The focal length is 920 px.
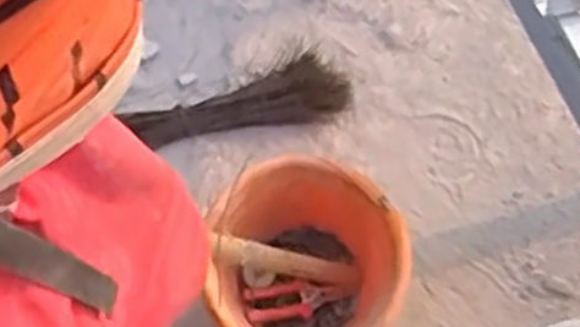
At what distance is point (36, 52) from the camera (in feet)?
0.67

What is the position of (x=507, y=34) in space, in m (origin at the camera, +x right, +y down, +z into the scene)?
(0.334, -0.197, 1.388)

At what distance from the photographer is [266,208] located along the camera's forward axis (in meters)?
1.26

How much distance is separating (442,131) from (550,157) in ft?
0.53

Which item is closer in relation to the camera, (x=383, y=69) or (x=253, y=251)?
(x=253, y=251)

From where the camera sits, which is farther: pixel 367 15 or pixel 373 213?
pixel 367 15

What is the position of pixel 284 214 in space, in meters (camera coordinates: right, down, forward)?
(-0.006, 0.070, 1.275)

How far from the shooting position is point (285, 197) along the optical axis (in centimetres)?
125.5

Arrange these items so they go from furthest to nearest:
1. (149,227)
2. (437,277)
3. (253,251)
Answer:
(437,277) → (253,251) → (149,227)

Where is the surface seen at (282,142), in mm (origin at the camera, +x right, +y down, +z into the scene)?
(-10, -30, 1319)

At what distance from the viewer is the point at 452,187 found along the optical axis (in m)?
1.33

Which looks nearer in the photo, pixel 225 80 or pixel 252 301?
pixel 252 301

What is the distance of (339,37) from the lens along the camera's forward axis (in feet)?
4.59

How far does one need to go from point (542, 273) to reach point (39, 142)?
1080mm

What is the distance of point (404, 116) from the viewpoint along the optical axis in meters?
1.36

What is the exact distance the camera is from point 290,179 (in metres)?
1.22

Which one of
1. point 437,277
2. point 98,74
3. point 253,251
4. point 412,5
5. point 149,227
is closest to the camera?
point 98,74

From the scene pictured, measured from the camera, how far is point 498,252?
4.213 feet

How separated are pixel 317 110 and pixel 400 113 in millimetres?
136

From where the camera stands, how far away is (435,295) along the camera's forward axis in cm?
127.7

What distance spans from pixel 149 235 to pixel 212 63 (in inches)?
24.93

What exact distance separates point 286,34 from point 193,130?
199 millimetres

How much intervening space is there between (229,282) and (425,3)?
566 millimetres
